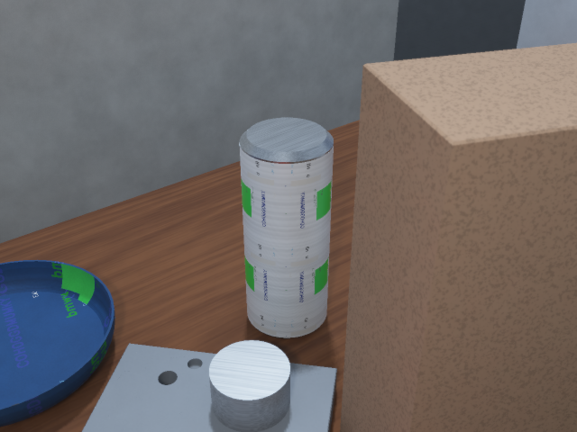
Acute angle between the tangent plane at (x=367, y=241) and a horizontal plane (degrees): 90°
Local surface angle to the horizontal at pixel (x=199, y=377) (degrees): 0°
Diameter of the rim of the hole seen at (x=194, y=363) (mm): 9 mm
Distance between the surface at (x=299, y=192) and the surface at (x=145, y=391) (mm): 138 mm
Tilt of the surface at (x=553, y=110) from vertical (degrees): 90°
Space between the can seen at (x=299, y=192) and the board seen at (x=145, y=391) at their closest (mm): 32 mm
